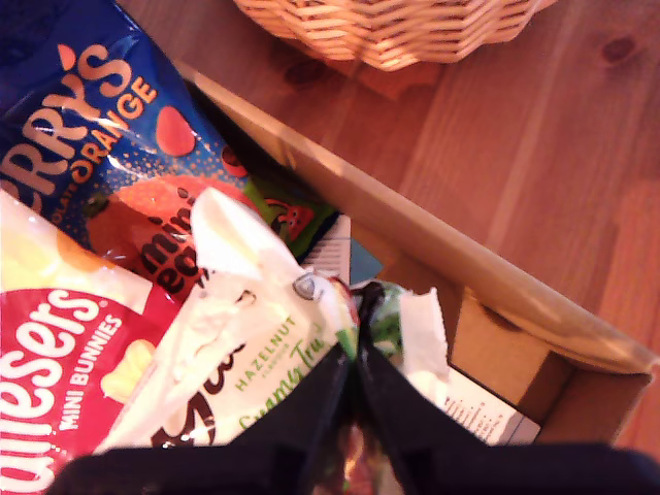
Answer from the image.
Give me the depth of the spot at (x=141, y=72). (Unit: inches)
6 in
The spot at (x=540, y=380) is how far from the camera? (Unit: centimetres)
20 cm
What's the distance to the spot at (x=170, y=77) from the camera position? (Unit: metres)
0.17 m
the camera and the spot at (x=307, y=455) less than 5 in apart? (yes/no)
yes
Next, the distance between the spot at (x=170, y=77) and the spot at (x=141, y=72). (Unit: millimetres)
10 mm
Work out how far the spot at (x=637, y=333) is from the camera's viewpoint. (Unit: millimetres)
197 mm
